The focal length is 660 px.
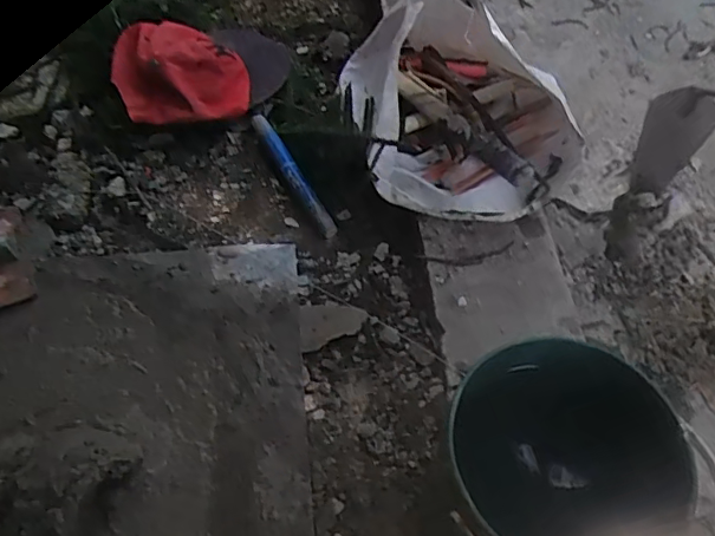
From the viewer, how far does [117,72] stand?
0.929 m

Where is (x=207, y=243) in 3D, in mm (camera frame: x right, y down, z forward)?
(-194, -31, 858)

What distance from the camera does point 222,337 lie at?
770mm

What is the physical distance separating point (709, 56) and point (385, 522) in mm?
1288

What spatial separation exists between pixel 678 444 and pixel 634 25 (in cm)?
130.6

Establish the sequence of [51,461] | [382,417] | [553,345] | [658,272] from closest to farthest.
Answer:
[553,345]
[51,461]
[382,417]
[658,272]

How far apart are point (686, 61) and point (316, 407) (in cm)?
121.4

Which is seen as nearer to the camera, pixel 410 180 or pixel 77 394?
pixel 77 394

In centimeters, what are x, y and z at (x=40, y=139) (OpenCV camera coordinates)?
(-43.7, -17.7, 91.7)

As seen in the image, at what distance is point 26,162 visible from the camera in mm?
895

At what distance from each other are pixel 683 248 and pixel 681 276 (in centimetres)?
5.9

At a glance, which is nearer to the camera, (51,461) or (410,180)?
(51,461)

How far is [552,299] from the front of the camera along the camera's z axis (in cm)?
78.5

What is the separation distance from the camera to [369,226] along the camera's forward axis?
0.868 m

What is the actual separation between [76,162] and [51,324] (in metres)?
0.242

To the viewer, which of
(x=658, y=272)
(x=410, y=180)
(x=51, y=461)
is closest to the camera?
(x=51, y=461)

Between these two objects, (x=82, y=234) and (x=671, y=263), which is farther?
(x=671, y=263)

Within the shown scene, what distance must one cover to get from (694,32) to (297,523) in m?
1.426

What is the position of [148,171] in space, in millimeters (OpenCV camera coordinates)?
(-294, -136, 935)

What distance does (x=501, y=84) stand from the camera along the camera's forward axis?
0.948 meters

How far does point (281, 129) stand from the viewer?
95.7cm

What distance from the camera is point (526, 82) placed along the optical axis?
0.978 meters

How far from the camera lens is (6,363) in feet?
2.442
